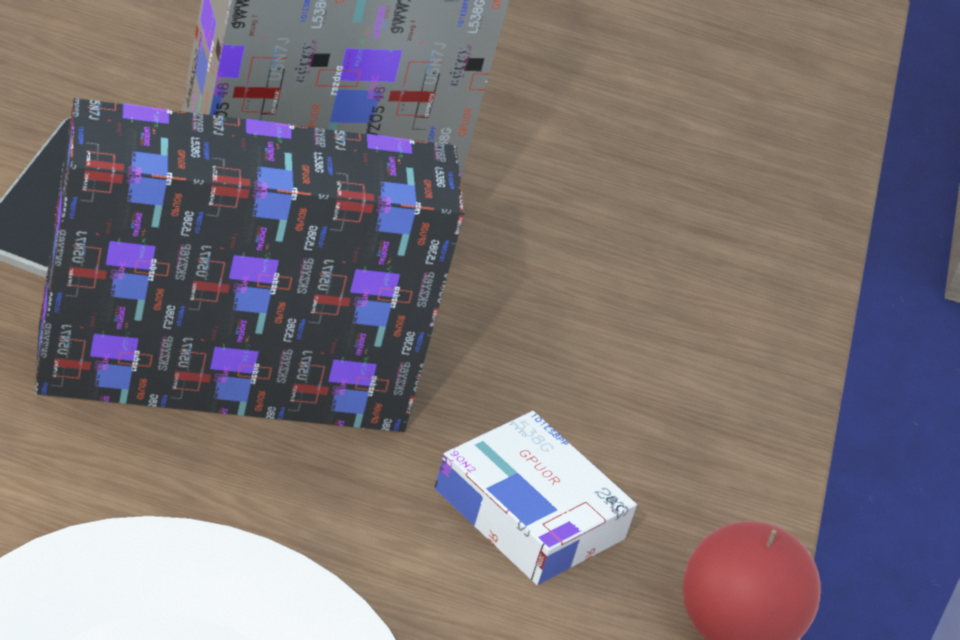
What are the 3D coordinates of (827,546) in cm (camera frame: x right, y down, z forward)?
(32.5, 21.2, 266.9)

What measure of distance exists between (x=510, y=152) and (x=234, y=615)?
46.8cm

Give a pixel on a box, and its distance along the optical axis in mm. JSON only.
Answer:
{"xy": [245, 266], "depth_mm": 1513}

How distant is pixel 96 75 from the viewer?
179.1 cm

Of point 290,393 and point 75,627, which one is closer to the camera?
point 75,627

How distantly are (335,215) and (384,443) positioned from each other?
159 millimetres

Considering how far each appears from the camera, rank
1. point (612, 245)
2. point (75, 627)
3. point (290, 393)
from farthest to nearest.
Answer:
point (612, 245), point (290, 393), point (75, 627)

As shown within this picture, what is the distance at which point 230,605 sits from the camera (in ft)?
4.804

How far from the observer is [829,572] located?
8.669 ft

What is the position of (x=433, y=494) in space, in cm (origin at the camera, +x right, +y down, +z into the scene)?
(-2.6, 9.6, 157.0)

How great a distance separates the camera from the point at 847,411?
2824 millimetres

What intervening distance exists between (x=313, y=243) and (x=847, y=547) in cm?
127.0

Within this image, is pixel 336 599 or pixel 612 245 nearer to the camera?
pixel 336 599

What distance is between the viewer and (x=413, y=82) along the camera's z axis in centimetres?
161.7

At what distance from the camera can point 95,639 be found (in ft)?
4.699

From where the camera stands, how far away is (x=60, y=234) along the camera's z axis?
1.488 metres

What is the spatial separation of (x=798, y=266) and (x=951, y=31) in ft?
5.482

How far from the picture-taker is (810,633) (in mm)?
2576
